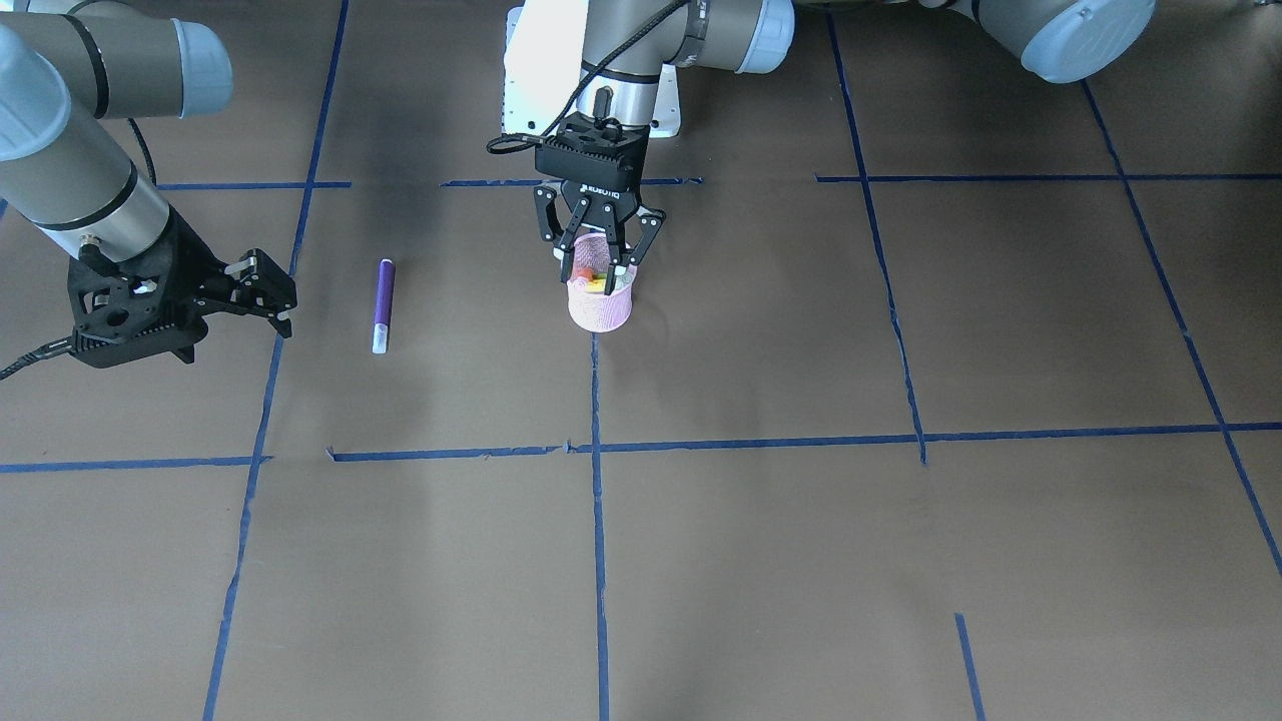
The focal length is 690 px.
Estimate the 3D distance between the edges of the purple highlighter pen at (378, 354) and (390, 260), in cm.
13.2
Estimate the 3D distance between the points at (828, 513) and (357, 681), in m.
0.548
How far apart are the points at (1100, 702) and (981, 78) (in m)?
0.912
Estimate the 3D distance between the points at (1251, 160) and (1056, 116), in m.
0.304
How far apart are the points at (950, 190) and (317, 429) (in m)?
0.927
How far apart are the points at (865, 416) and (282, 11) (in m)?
1.093
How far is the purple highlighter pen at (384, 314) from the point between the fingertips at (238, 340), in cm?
22.7
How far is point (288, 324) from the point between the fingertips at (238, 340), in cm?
5.5
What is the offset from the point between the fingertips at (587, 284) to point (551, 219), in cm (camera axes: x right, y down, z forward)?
-3.5, -6.4, -3.7
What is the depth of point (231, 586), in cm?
75.4
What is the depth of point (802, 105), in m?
1.075
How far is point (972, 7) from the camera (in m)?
0.806
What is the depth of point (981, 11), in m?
0.795
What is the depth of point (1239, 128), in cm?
110.1
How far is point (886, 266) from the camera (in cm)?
96.4
